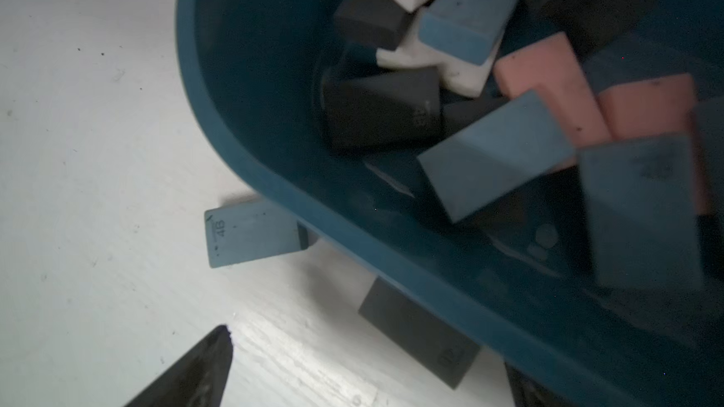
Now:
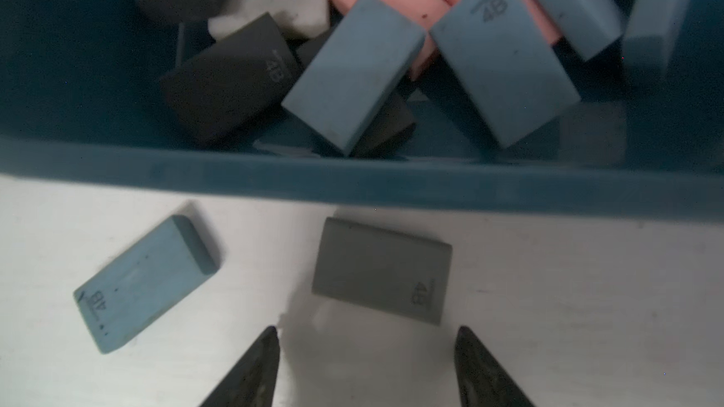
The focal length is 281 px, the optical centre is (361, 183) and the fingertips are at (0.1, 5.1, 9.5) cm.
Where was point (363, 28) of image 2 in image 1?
[518, 123]
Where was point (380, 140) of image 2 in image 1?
[485, 221]
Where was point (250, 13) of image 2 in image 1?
[418, 54]
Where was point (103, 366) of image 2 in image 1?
[205, 273]
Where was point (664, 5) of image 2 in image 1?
out of view
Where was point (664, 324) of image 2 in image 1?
out of view
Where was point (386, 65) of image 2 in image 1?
[524, 168]
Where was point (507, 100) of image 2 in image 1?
[624, 249]
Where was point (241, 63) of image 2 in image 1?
[395, 100]
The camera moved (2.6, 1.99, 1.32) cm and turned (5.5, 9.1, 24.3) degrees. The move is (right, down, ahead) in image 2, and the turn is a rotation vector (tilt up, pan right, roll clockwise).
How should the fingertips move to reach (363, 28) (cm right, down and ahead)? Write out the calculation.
In image 1: (518, 123)
Lens distortion: small
Corrected for the turn = (518, 123) rotated by (-5.5, -9.1, -24.3) degrees = (433, 108)
Parallax in y = 108 - 28 = 80 px
Pixels from centre = 108 - 183 = -75 px
Depth = (focal length × move down - pixels from centre × move ahead) / parallax = (281 × 1.99 - (-75) × 1.32) / 80 = (559.19 - (-99)) / 80 = 658.19 / 80 = 8.2 cm
Right of the camera ≈ 0.1 cm
Down from the camera ≈ -4.2 cm
Offset = (right, down, depth) - fingertips = (0.1, -4.2, 8.2) - (0.1, 5.1, 9.5) = (0.0, -9.3, -1.3) cm
Is that point where the fingertips would close? no
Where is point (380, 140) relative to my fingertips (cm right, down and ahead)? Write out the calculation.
In image 1: (485, 221)
Lens distortion: small
Corrected for the turn = (485, 221) rotated by (-5.5, -9.1, -24.3) degrees = (447, 202)
Parallax in x = 447 - 380 = 67 px
Pixels from centre = 447 - 361 = 86 px
Depth = (focal length × move right - pixels from centre × move ahead) / parallax = (281 × 2.6 - 86 × 1.32) / 67 = (730.6 - 113.52) / 67 = 617.08 / 67 = 9.2 cm
Right of the camera = (x - centre x) × depth / focal length = (380 - 361) × 9.2 / 281 = 0.6 cm
Down from the camera = (y - centre y) × depth / focal length = (140 - 183) × 9.2 / 281 = -1.4 cm
Offset = (right, down, depth) - fingertips = (0.6, -1.4, 9.2) - (0.1, 5.1, 9.5) = (0.5, -6.5, -0.3) cm
Is that point where the fingertips would close? no
